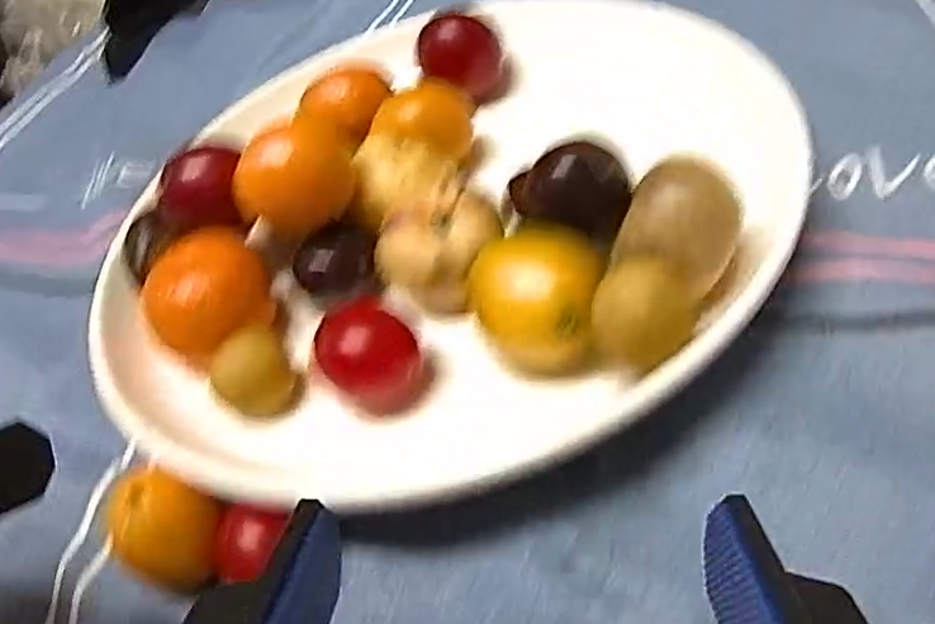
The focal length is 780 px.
The width of the red fruit at <365, 350> is 1.3 inches.
In the real scene, the orange fruit at <210, 287> and the red fruit at <365, 350> are separated by 2.5 inches, point to point.
The z-distance from the camera to the orange fruit at <210, 287> is 9.2 inches.
From the image, the width of the yellow-green fruit at <648, 310> is estimated at 1.0 inches.
